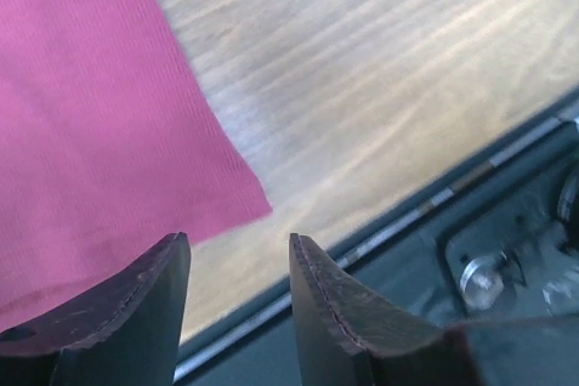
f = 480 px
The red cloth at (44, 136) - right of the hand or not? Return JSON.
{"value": false}
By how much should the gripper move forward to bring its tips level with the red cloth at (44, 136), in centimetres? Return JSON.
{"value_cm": 4.9}
